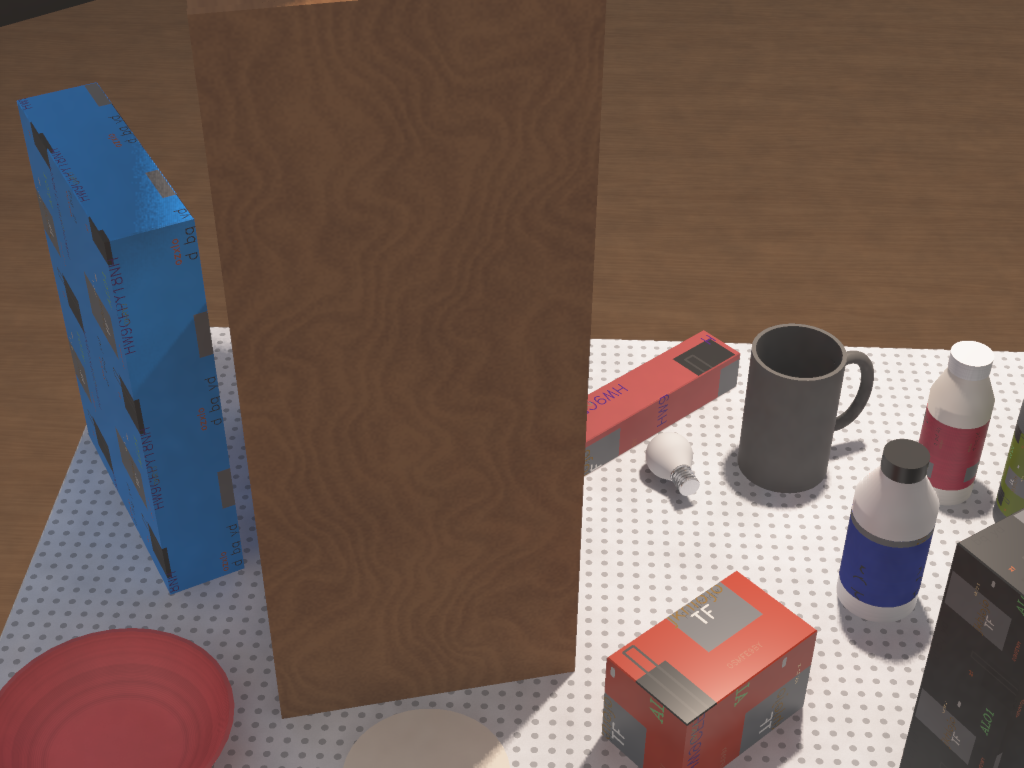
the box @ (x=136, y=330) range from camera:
94.0 cm
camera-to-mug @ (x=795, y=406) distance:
111.2 cm
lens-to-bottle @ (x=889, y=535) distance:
101.2 cm
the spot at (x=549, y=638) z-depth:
100.1 cm
